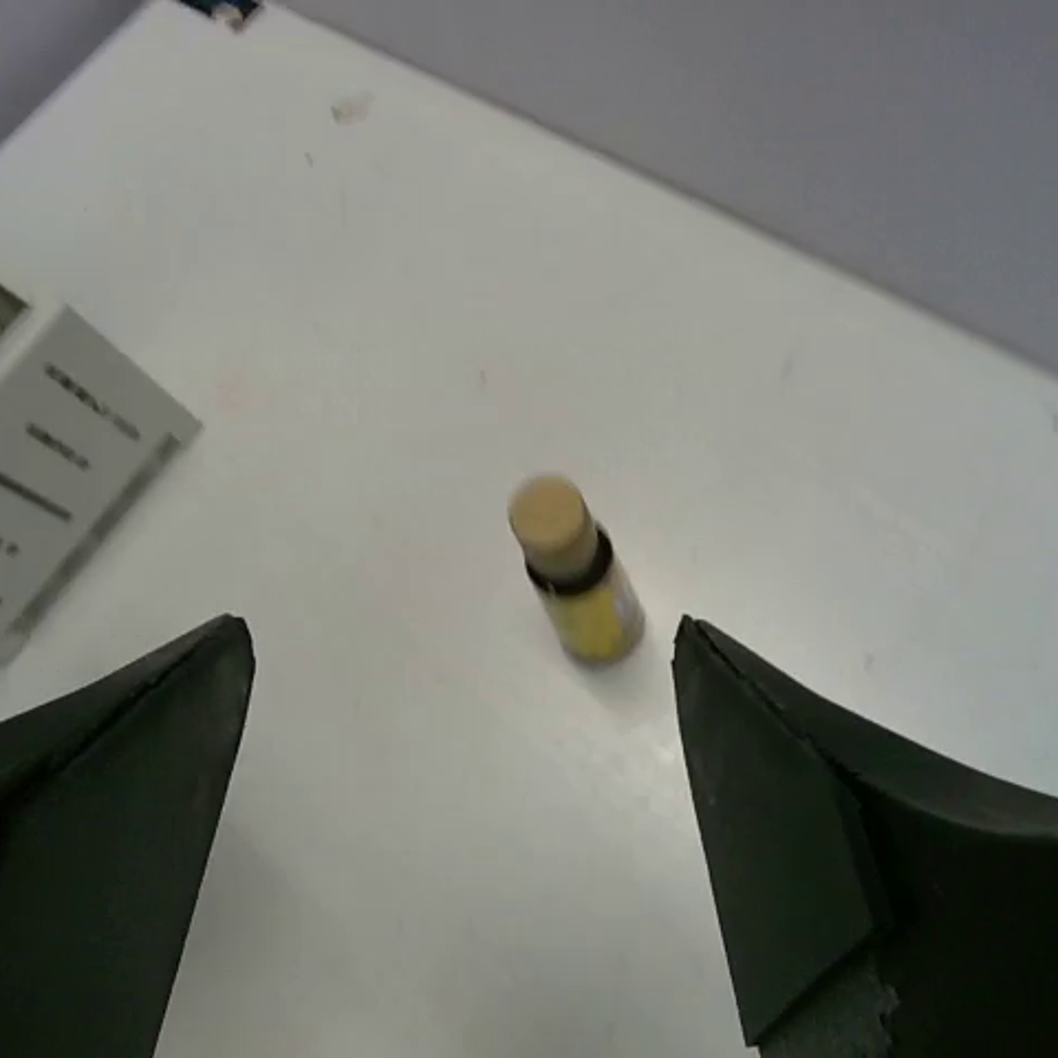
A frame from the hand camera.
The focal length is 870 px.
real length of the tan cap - 0.040 m
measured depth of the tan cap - 0.316 m
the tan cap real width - 0.026 m
